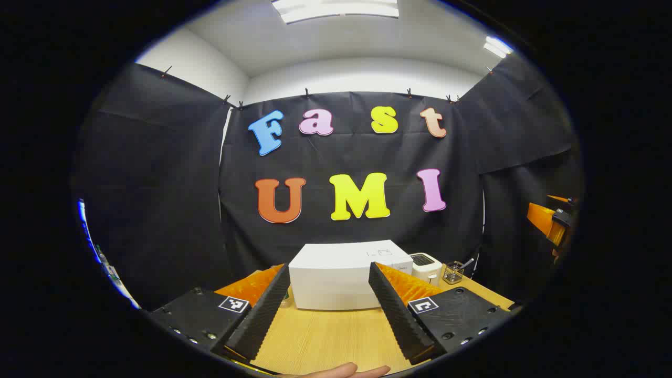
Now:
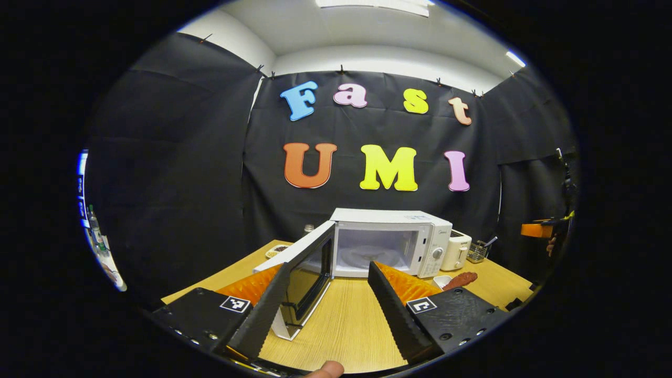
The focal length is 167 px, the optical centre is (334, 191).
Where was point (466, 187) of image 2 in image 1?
[442, 205]
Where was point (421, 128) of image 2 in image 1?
[391, 149]
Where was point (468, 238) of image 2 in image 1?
[439, 265]
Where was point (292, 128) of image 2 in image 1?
[261, 163]
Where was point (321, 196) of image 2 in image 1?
[295, 229]
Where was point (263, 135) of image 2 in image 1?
[235, 172]
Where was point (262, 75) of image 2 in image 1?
[231, 106]
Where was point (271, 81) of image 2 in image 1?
[239, 111]
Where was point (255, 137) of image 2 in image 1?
[229, 174]
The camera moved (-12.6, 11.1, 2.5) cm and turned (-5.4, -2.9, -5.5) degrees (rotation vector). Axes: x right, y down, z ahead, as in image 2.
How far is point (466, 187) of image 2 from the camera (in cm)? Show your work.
Same point in image 1: (442, 205)
Lens distortion: too large to triangulate
Depth by eye: about 81.5 cm
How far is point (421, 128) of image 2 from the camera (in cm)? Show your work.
Same point in image 1: (391, 149)
Lens distortion: too large to triangulate
Depth by eye: about 91.6 cm
